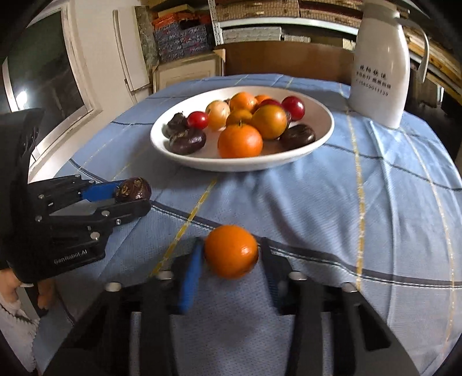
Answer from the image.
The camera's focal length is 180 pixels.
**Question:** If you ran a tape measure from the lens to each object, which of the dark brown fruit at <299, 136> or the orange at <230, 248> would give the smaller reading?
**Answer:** the orange

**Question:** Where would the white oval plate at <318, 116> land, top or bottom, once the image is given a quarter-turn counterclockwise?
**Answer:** top

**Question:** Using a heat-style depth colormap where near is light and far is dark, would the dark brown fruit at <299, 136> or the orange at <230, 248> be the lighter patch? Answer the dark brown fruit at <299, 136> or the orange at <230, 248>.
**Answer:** the orange

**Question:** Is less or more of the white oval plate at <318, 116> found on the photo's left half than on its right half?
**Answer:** less

